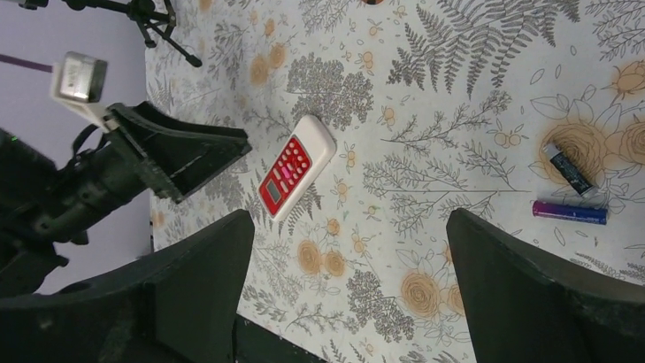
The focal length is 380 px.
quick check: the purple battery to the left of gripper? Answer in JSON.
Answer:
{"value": false}
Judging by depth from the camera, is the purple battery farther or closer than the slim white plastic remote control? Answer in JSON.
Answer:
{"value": "closer"}
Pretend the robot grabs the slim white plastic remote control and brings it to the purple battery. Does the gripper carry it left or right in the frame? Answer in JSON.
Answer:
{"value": "right"}
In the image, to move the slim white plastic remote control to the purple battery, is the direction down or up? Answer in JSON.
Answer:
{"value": "down"}
